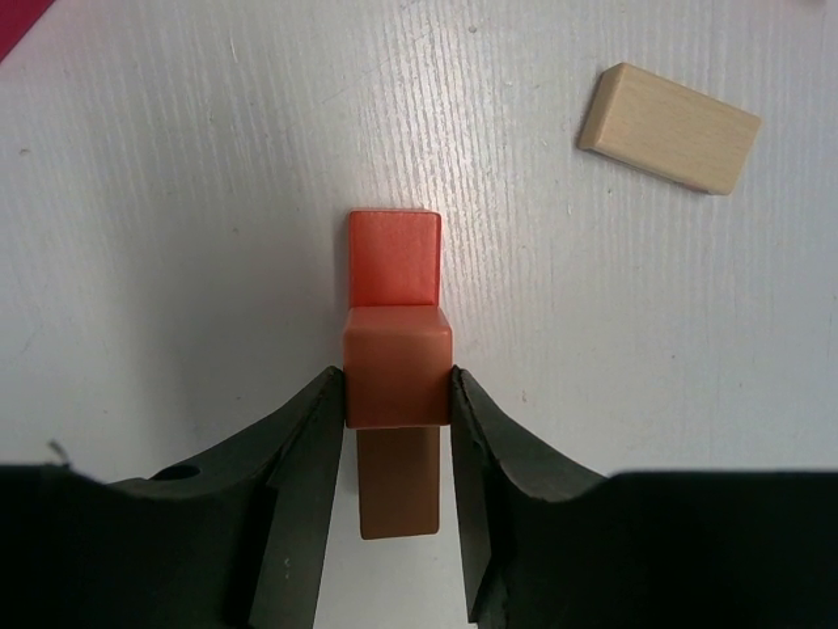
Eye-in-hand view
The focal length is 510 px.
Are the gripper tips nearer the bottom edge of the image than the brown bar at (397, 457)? No.
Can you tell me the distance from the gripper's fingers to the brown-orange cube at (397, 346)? Approx. 0.012 m.
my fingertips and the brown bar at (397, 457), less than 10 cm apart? Yes.
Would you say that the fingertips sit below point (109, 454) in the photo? No.
